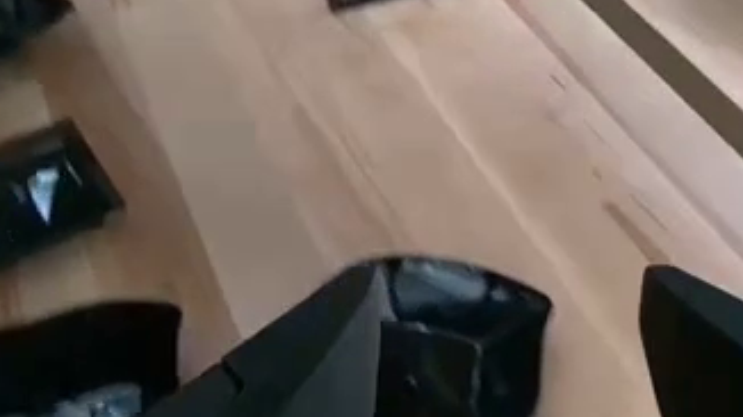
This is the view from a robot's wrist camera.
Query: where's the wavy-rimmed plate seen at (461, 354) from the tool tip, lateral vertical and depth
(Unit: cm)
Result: Head 0.7 centimetres left, 10.3 centimetres down and 13.3 centimetres forward.
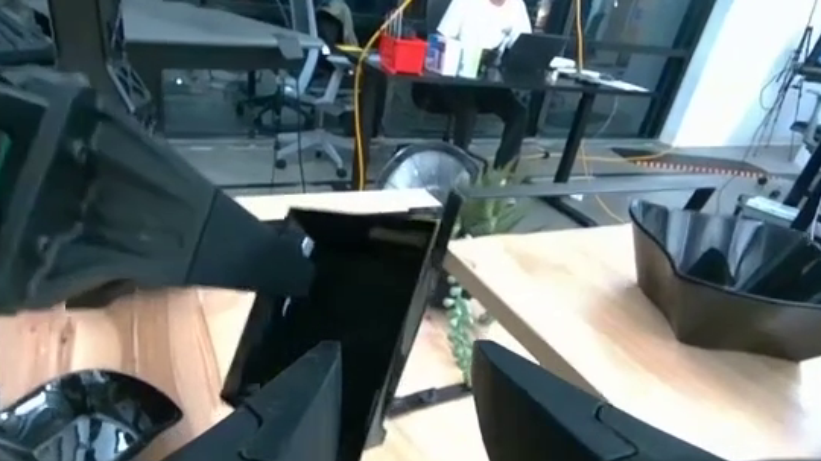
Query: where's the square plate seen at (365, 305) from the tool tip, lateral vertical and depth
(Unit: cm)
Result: Head 1.1 centimetres left, 0.2 centimetres up and 2.5 centimetres forward.
